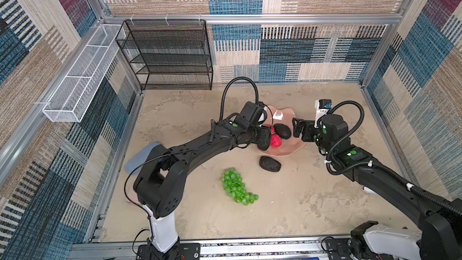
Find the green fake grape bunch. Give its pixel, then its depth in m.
(233, 184), 0.870 m
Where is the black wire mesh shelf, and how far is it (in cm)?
(158, 53), 111.7 cm
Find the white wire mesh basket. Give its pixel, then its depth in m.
(68, 100), 0.720 m
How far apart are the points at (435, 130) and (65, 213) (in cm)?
126.7
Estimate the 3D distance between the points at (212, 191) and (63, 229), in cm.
47.8
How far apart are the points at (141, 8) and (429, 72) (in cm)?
110.7
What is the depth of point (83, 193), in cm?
82.5
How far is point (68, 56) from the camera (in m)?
0.781
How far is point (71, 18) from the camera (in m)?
0.802
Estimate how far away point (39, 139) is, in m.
0.663
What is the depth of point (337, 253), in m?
0.744
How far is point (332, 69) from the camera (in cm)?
121.9
